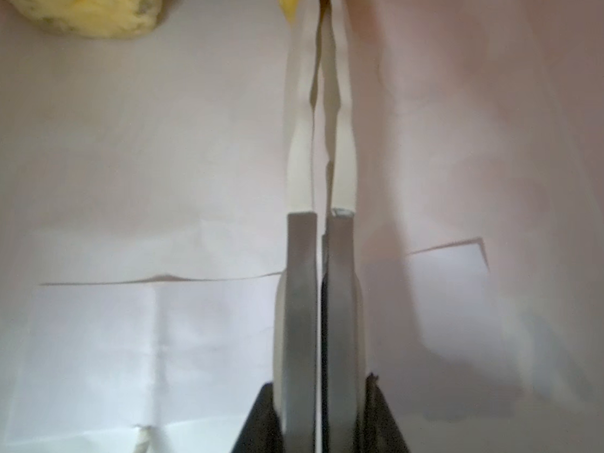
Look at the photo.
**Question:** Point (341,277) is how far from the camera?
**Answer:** About 3.5 inches.

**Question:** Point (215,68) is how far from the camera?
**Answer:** About 6.1 inches.

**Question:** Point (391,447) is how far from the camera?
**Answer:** About 2.8 inches.

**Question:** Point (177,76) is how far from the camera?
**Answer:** About 6.1 inches.

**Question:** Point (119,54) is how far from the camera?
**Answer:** About 6.2 inches.

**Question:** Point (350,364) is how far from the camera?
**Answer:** About 3.2 inches.

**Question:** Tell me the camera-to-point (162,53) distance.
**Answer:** The depth is 6.2 inches.

